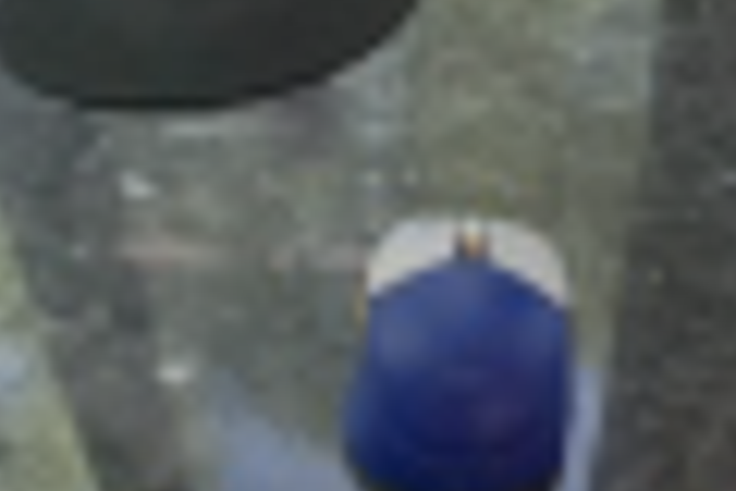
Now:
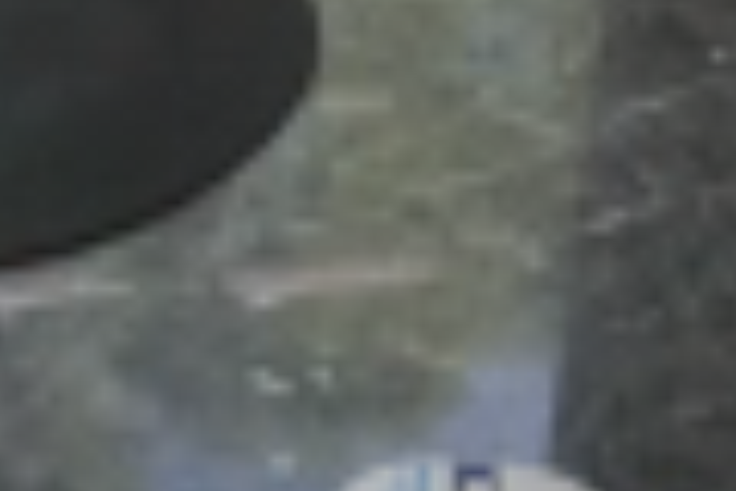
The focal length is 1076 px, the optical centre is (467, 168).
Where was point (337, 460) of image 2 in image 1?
[410, 221]
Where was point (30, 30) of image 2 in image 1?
out of view
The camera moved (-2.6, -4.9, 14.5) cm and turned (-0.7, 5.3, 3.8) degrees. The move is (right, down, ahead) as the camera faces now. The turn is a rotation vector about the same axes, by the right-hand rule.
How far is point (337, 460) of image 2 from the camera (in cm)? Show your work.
Same point in image 1: (410, 221)
Lens distortion: too large to triangulate
Depth ~ 23.4 cm
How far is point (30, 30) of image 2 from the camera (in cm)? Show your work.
Same point in image 1: out of view, so can't triangulate
Depth ~ 37.0 cm
